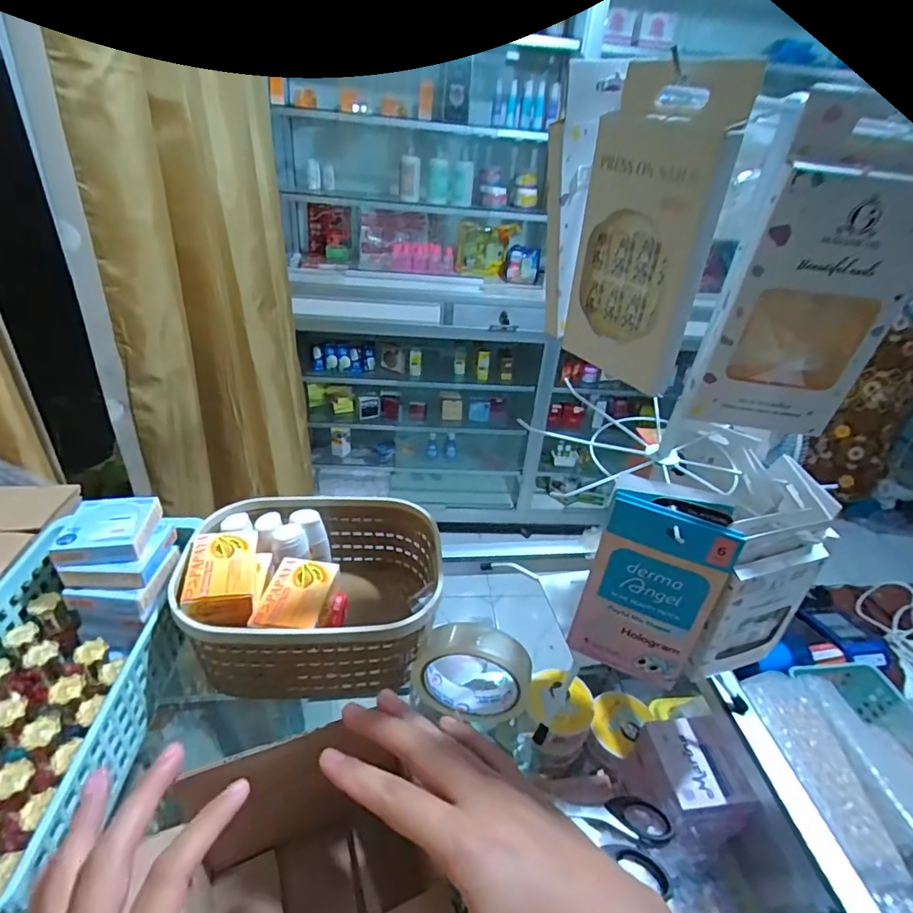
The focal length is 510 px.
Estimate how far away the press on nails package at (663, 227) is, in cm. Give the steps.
Edge pixels: (702, 59), (607, 376)
True size ≈ 16.3 cm
Size in pixels = √((702 - 607)² + (376 - 59)²) = 331 px
Depth = focal length × true size / size in pixels = 510 × 16.3 / 331 = 25.1 cm
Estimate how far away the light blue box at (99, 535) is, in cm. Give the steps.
Edge pixels: (57, 536), (156, 527)
True size ≈ 8.6 cm
Size in pixels = √((156 - 57)² + (536 - 527)²) = 99 px
Depth = focal length × true size / size in pixels = 510 × 8.6 / 99 = 44.3 cm
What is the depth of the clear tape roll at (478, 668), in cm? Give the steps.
Edge pixels: (410, 676), (532, 675)
True size ≈ 10.1 cm
Size in pixels = √((532 - 410)² + (676 - 675)²) = 122 px
Depth = focal length × true size / size in pixels = 510 × 10.1 / 122 = 42.2 cm
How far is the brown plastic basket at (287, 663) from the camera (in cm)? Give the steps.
Edge pixels: (167, 597), (441, 597)
True size ≈ 25.4 cm
Size in pixels = 441 - 167 = 274 px
Depth = focal length × true size / size in pixels = 510 × 25.4 / 274 = 47.3 cm
